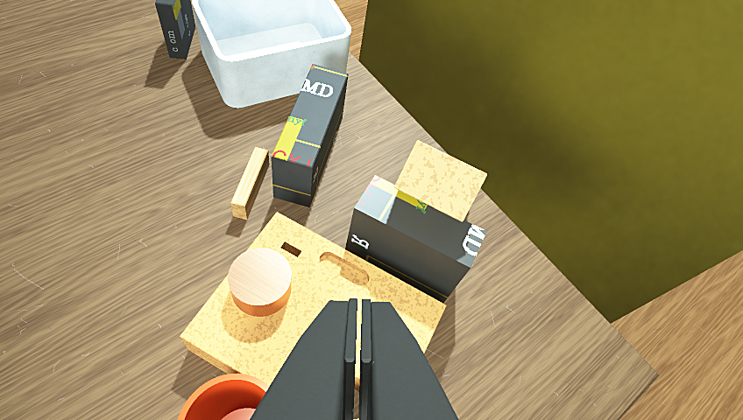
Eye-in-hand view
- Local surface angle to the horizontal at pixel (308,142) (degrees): 0
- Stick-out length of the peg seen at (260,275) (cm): 2
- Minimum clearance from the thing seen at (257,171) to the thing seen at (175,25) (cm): 14
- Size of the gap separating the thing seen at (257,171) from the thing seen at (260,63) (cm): 6
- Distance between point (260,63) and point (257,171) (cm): 10
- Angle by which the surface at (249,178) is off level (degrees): 0
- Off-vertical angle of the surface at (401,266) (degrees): 0
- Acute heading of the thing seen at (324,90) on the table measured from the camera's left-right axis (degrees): 77
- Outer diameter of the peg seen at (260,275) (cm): 4
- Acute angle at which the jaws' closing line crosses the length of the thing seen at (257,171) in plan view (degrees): 79
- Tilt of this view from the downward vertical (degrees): 32
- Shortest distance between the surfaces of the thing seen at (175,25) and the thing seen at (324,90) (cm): 13
